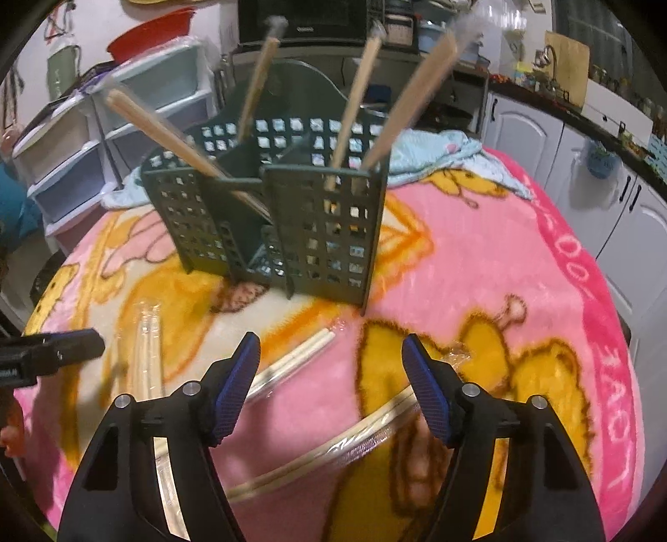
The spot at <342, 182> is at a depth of 11.8 cm.
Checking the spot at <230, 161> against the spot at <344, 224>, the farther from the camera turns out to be the spot at <230, 161>.
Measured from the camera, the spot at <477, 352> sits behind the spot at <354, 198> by 3.2 cm.
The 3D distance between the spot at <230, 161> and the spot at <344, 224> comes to 9.8 cm.
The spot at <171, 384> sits 14.5 cm from the camera.
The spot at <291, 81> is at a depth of 14.3 cm.
